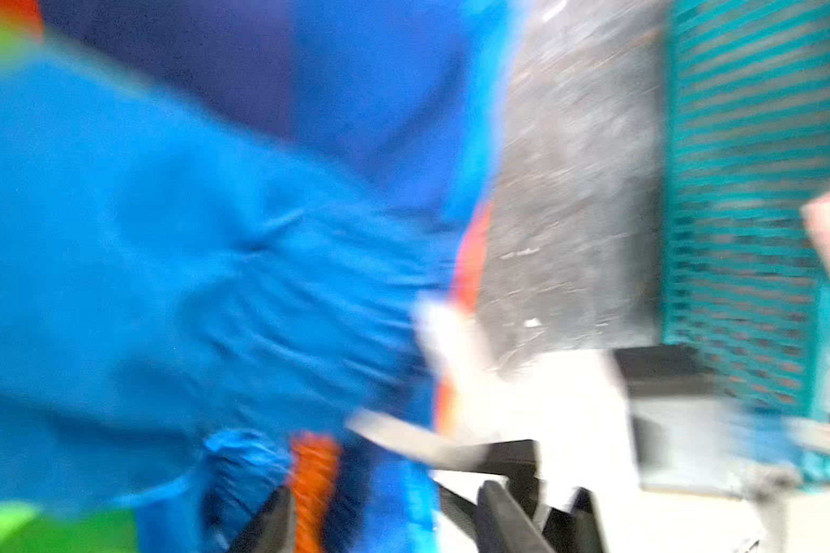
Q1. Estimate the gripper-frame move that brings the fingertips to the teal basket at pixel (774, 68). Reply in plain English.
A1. You'd move 219mm right, 109mm up and 170mm forward.

